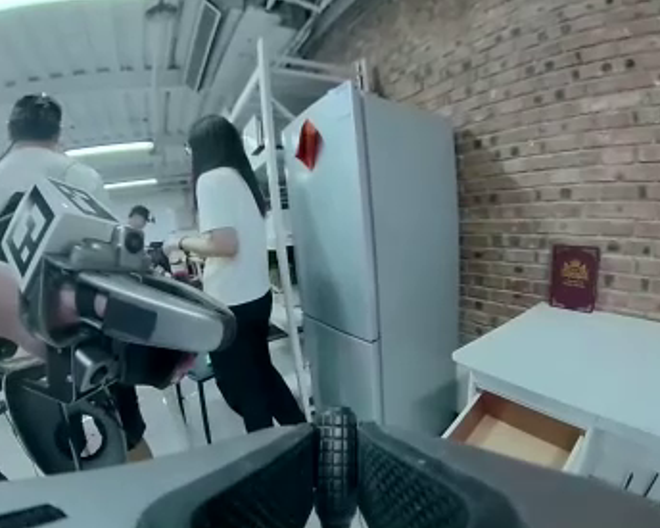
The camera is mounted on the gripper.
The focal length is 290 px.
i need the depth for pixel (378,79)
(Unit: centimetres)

It's 155.8 cm away.

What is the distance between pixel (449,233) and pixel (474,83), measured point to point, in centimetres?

Estimated: 67.6 cm.

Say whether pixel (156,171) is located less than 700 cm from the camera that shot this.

yes

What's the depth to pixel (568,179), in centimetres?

Around 84.8 cm.

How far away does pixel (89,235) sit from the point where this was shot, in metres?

I'd say 0.195 m.

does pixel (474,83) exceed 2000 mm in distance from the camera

no

